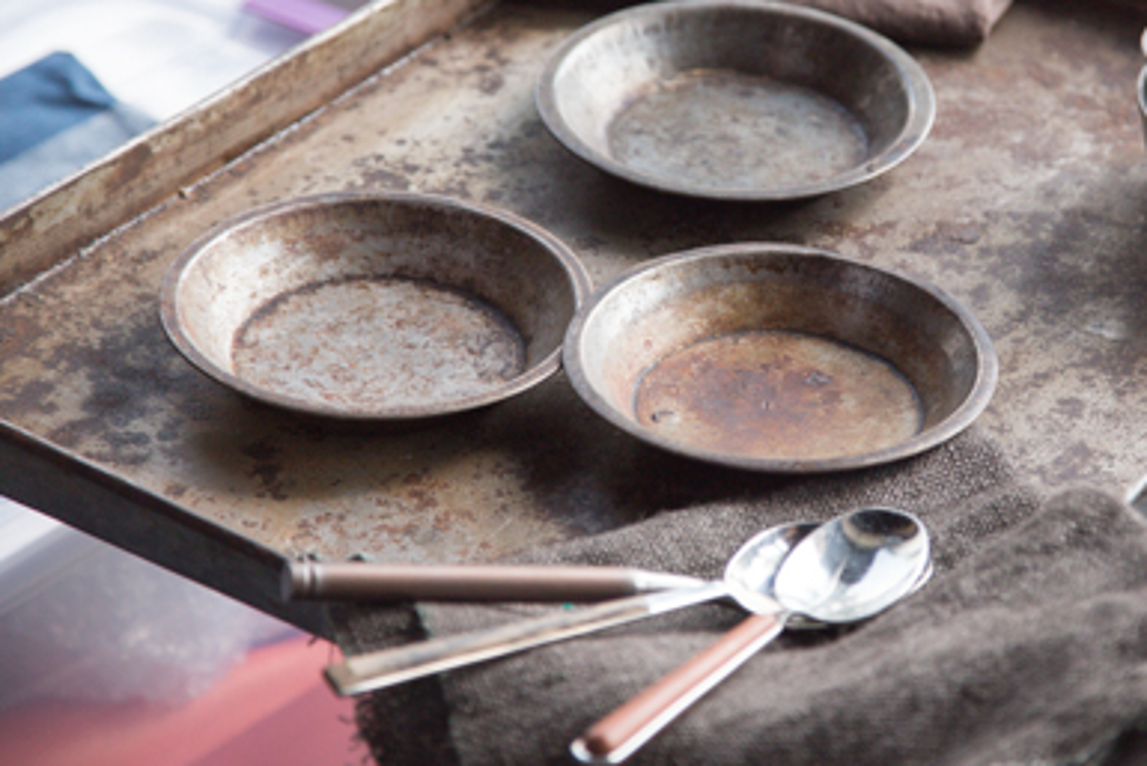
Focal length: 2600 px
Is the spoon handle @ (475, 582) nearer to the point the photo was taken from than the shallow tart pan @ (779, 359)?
Yep

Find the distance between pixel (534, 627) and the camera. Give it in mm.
That's 704 mm.

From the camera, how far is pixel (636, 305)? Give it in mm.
The camera is 849 mm from pixel (636, 305).

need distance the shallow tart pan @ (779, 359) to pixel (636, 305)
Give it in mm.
Close to 50 mm.

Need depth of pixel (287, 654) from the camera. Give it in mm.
About 1043 mm.

